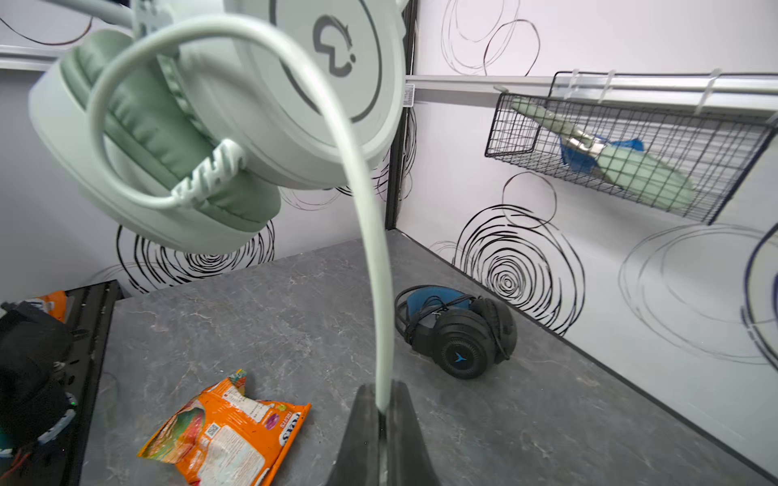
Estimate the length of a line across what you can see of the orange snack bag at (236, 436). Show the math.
Real span ≈ 13.6 cm
Opposite edges: (182, 407), (282, 461)
Span in the image = √((282 − 182)² + (461 − 407)²) = 114 px
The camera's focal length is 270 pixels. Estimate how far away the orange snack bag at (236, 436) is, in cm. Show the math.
Depth = focal length × real span / span in the image = 270 × 13.6 / 114 = 32.2 cm
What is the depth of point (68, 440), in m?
0.323
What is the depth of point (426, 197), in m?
0.845
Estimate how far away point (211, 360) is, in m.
0.440
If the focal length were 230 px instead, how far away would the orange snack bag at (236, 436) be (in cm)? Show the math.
Depth = focal length × real span / span in the image = 230 × 13.6 / 114 = 27.4 cm
